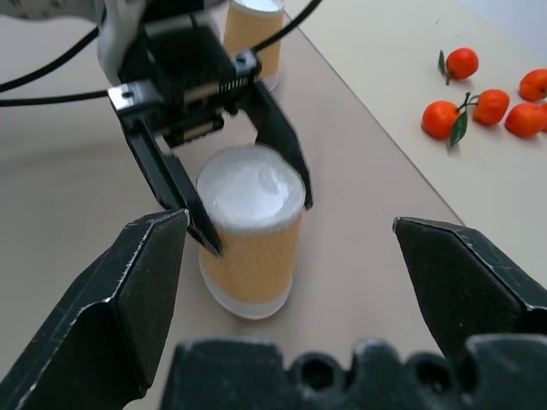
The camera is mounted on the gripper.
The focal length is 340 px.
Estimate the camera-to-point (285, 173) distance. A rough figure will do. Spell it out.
eighteen centimetres
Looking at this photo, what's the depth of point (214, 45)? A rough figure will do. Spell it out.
sixteen centimetres
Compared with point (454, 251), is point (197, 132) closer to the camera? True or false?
false
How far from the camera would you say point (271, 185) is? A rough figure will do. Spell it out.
eighteen centimetres
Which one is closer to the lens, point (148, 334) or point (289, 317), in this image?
point (148, 334)
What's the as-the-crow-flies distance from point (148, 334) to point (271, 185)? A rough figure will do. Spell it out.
twelve centimetres
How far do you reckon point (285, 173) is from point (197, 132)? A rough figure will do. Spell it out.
six centimetres
